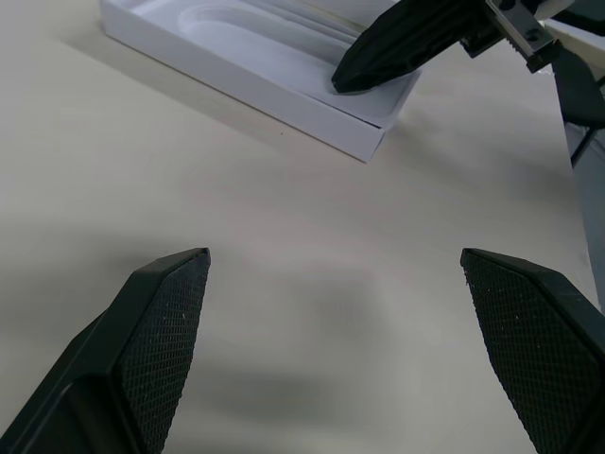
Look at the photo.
[INFO] viewer distance to the surface at <582, 405>: 6 cm
[INFO] camera depth of the surface at <558, 291>: 7 cm
[INFO] est. distance the surface at <582, 405> to the surface at <558, 291>: 2 cm
[INFO] depth of the surface at <244, 73>: 19 cm
[INFO] nearest pick (the surface at <563, 395>, the surface at <459, 151>): The surface at <563, 395>
[INFO] the surface at <244, 15> depth estimate: 25 cm
[INFO] depth of the surface at <371, 59>: 20 cm
